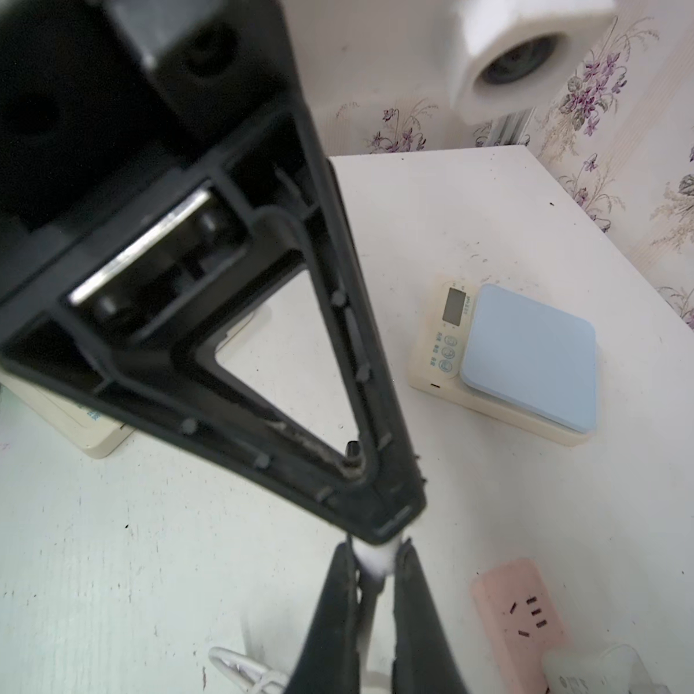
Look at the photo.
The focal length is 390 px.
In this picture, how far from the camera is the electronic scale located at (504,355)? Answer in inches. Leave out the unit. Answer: 14.2
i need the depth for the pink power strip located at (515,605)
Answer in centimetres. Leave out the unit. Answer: 25.5
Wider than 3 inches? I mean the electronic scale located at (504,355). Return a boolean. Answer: True
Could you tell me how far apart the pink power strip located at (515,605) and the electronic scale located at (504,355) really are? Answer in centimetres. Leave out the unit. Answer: 18.6
